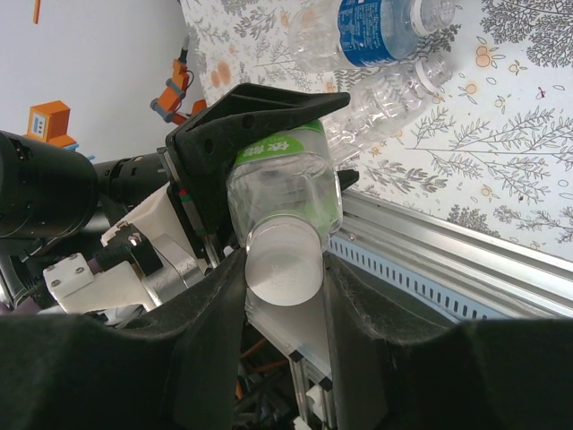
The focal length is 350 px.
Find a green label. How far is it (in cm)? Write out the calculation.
Pixel: (277, 145)
Edges: (238, 154), (298, 141)
Span in pixels = √((298 − 238)² + (154 − 141)²) = 61 px
Physical span ≈ 3.4 cm
Distance = focal length × physical span ÷ span in pixels = 350 × 3.4 ÷ 61 = 19.5 cm
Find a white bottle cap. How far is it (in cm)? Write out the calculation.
Pixel: (283, 270)
Edges: (284, 217), (284, 305)
Span in pixels = 305 − 217 = 88 px
Physical span ≈ 3.6 cm
Distance = focal length × physical span ÷ span in pixels = 350 × 3.6 ÷ 88 = 14.3 cm
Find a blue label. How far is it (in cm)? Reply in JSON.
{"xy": [363, 45], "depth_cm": 30.0}
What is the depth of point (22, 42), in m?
0.56
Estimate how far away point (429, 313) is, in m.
0.46
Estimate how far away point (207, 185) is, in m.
0.19
